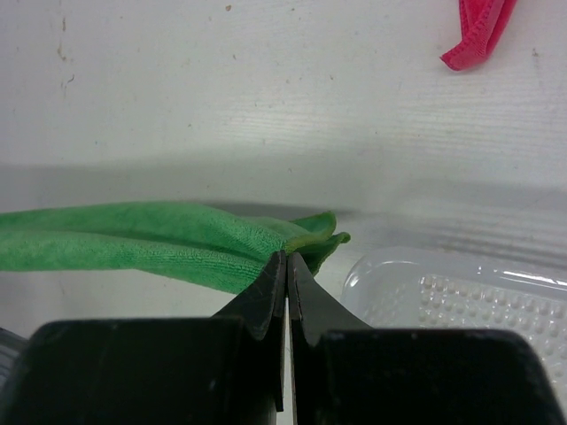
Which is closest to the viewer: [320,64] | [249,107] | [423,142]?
[423,142]

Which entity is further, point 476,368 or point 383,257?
point 383,257

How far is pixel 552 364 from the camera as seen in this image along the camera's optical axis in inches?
10.83

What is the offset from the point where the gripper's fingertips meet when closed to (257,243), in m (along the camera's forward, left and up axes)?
(0.046, 0.017, 0.003)

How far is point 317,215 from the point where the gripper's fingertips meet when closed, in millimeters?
173

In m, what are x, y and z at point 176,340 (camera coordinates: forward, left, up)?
(0.033, 0.011, -0.012)

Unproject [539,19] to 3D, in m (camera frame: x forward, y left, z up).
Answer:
(0.245, -0.177, 0.142)

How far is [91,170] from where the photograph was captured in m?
0.466

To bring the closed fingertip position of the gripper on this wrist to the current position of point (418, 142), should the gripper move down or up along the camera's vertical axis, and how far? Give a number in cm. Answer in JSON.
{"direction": "up", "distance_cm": 8.1}

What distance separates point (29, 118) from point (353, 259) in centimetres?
51.0

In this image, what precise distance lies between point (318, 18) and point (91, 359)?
341 millimetres

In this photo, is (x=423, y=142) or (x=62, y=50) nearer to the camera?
(x=423, y=142)

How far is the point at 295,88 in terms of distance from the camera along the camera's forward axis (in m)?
0.329

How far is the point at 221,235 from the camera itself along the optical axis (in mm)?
214

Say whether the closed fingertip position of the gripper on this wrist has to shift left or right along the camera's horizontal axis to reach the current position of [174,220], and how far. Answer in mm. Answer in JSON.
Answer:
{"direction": "left", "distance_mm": 77}

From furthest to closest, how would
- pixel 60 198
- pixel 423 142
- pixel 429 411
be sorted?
pixel 60 198
pixel 423 142
pixel 429 411

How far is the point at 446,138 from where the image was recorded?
0.282 metres

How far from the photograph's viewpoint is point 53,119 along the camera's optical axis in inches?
19.01

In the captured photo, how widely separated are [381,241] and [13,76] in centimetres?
57.0

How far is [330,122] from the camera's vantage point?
320 mm

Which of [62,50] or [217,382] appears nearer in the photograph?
[217,382]

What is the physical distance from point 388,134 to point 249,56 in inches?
6.26

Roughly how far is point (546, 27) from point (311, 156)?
0.199 m

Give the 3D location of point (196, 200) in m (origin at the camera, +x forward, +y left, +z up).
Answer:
(0.399, 0.108, 0.020)

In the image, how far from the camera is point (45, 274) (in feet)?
1.800

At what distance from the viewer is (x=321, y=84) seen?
31.8 centimetres

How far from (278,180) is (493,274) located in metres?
0.207
